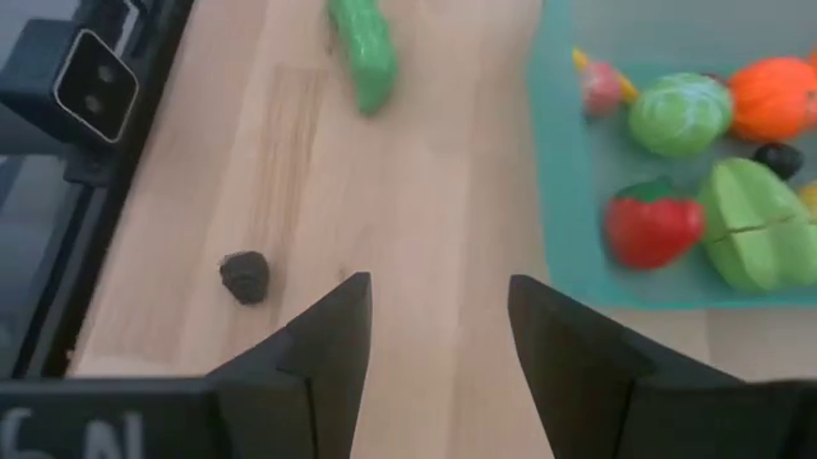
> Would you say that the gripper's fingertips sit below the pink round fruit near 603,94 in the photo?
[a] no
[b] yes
b
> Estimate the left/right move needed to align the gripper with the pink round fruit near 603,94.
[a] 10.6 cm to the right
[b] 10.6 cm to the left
a
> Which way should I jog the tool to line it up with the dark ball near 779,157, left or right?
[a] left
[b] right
b
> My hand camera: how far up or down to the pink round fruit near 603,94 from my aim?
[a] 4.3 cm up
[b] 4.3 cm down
a
